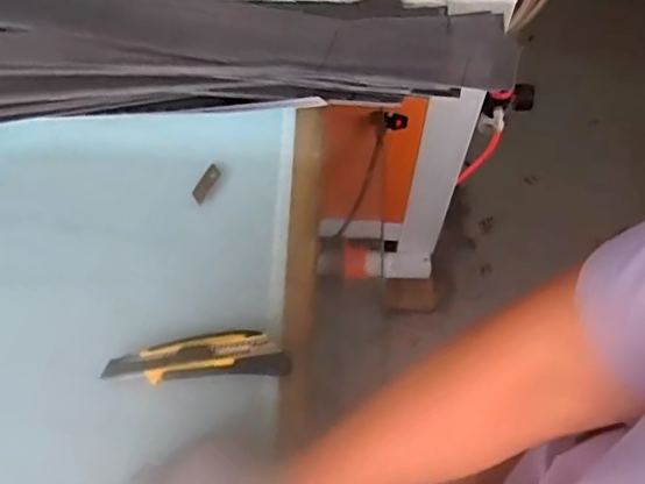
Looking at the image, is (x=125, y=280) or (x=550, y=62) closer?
(x=125, y=280)

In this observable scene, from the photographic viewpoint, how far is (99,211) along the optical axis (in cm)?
67.6

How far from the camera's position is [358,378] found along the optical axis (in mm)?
1375

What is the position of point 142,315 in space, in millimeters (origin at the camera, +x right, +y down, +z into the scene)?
(-174, 72, 631)

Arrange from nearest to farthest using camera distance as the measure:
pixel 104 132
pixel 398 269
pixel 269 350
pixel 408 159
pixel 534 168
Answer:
pixel 269 350 < pixel 104 132 < pixel 408 159 < pixel 398 269 < pixel 534 168

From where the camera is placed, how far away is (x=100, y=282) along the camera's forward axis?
2.121 feet

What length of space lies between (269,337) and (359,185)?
65.3 cm

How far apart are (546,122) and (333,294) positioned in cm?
81.2

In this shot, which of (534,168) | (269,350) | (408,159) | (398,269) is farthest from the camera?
(534,168)

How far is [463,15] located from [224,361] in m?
0.474

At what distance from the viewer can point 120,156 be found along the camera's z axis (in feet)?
2.264

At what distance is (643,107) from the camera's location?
1895 mm

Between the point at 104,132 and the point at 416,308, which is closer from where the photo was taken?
the point at 104,132

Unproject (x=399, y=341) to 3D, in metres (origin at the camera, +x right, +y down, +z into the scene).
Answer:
(0.169, 0.217, 1.421)

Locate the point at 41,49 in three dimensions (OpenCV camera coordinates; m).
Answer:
(-0.313, -0.215, 0.727)

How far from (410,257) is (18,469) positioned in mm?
970

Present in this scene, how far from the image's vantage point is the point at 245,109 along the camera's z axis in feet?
2.231

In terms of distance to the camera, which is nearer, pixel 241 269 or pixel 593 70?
pixel 241 269

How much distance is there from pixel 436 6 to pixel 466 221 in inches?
36.54

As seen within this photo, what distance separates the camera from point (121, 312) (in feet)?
2.067

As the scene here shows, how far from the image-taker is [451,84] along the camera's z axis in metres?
0.665

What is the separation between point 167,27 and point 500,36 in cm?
36.9

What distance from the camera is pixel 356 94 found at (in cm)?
68.6
